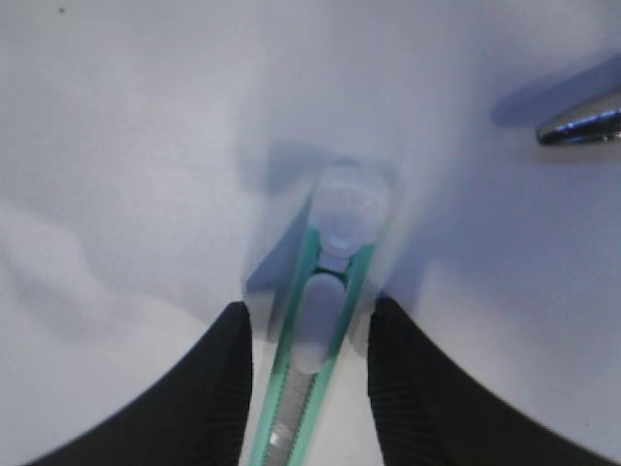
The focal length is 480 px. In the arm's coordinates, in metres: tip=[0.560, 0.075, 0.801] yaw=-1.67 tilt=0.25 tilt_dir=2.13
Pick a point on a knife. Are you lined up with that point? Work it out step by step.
Knife: pixel (325, 291)
Going straight down, the gripper lands at: (307, 314)
Gap right in the picture ≈ 0.004 m
Gap up in the picture ≈ 0.016 m
Picture right, in the arm's axes = (cos(yaw), sin(yaw)) = (cos(-1.67), sin(-1.67)) = (-0.099, -0.995)
Picture up, in the arm's axes = (-sin(yaw), cos(yaw)) = (0.995, -0.099)
Move = gap right × picture right + gap up × picture up = 0.004 × (-0.099, -0.995) + 0.016 × (0.995, -0.099) = (0.016, -0.006) m
Target = tip + move = (0.560, 0.075) + (0.016, -0.006) = (0.576, 0.069) m
Length of the move = √(0.016² + (-0.006)²) = 0.017 m
Lined up (within 0.02 m)? 0.017 < 0.02, so yes
